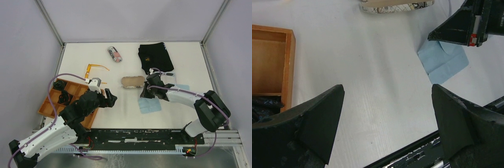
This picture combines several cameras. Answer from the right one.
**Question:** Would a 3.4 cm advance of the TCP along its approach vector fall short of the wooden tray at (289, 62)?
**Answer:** yes

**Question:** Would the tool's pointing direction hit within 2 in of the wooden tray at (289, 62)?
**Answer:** no

